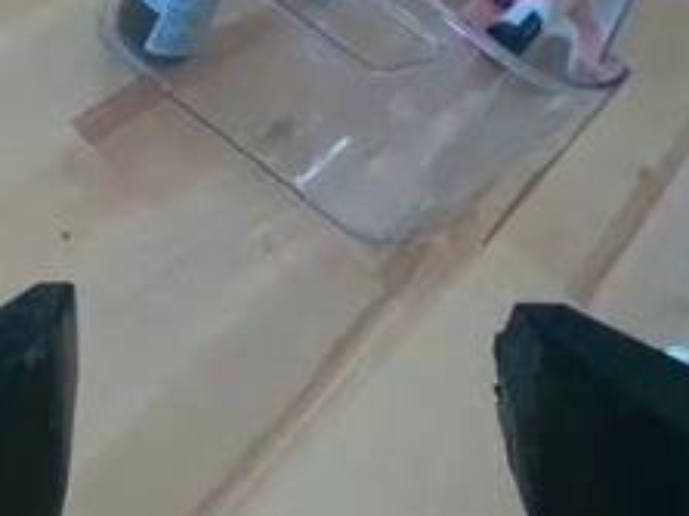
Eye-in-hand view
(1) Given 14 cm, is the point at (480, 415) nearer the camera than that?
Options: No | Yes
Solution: No
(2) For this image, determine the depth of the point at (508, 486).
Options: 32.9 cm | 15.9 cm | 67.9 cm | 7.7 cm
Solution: 32.9 cm
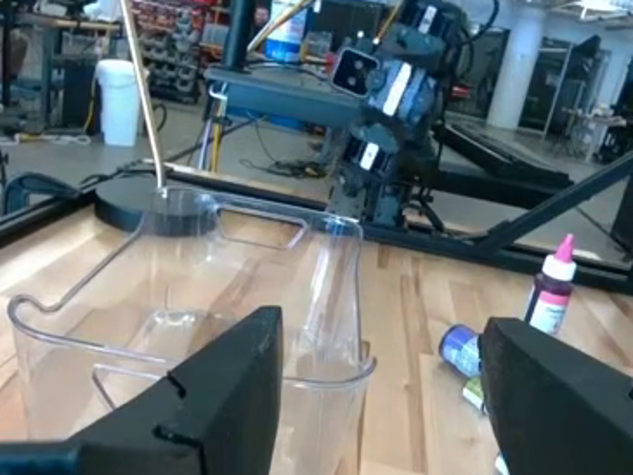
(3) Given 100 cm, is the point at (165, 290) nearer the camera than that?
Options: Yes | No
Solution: Yes
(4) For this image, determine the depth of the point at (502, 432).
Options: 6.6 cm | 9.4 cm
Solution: 9.4 cm
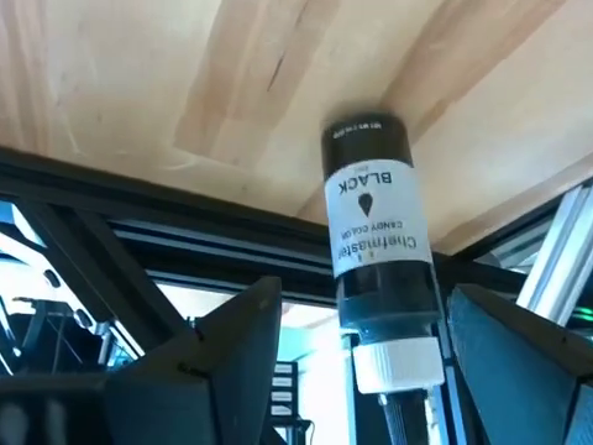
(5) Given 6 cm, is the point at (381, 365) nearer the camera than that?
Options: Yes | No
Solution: No
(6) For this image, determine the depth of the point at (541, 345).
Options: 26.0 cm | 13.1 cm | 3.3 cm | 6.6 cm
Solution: 6.6 cm
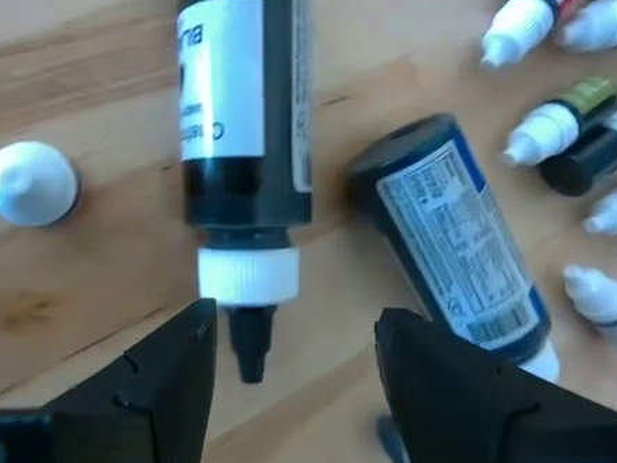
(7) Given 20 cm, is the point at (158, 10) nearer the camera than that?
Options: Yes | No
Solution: Yes
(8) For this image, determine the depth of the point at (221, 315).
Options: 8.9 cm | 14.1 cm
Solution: 14.1 cm
